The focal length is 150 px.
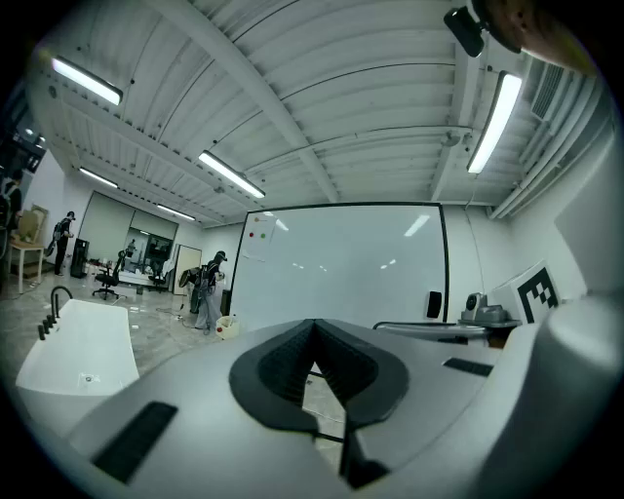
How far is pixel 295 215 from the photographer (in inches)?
33.69

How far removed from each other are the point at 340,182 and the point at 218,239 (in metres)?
4.176

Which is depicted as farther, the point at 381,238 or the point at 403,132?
the point at 403,132

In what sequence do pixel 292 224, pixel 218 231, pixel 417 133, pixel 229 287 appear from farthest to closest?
pixel 218 231 → pixel 229 287 → pixel 417 133 → pixel 292 224

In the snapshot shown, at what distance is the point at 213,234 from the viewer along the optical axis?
455.3 cm

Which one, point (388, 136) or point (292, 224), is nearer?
point (292, 224)

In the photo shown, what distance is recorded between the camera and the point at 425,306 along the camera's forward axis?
51.8 centimetres

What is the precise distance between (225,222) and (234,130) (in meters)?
3.323

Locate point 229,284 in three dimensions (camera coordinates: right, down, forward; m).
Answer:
(-2.338, 1.001, 3.792)

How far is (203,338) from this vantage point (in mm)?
1976

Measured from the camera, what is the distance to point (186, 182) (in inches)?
96.15

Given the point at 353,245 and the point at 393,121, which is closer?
the point at 353,245

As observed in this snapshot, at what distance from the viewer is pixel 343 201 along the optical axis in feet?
9.578

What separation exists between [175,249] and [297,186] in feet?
13.534

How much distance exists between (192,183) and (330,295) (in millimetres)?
3628

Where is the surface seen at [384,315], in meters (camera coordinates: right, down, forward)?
(0.313, 0.289, 0.569)

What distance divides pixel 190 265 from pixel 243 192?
9.910 ft

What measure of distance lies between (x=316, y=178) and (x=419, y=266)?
1.901 metres

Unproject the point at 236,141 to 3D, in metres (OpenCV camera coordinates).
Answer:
(-1.020, -1.443, 1.595)

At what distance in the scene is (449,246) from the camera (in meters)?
2.067

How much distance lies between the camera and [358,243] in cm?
69.1

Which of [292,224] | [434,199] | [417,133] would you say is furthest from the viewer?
[434,199]

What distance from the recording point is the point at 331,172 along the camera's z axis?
2.129 meters
